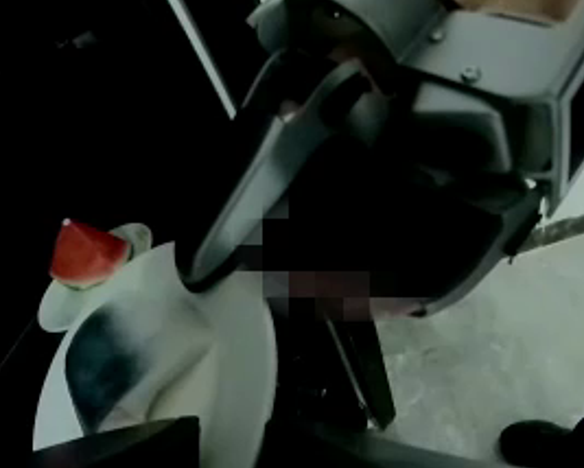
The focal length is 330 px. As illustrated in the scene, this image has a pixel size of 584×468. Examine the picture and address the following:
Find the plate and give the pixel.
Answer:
(239, 372)

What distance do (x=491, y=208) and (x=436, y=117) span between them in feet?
0.131

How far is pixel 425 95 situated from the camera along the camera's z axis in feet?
0.311

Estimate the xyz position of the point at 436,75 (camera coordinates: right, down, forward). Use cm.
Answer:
(4.3, -4.6, 9.1)

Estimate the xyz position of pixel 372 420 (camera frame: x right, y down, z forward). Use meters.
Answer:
(0.205, 0.435, 0.715)

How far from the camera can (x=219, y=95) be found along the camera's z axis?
266mm

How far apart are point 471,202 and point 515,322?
2.991ft

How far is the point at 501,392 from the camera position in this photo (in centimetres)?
69.7

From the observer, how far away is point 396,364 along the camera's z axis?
0.842 m

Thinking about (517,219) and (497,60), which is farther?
(517,219)

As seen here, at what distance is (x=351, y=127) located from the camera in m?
0.126

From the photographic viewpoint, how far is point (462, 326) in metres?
0.857

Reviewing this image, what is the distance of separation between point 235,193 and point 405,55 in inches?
2.81

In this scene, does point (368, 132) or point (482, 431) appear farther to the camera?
point (482, 431)

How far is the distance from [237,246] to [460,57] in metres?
0.095

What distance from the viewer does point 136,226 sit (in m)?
0.332

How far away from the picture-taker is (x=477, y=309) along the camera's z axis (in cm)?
87.7
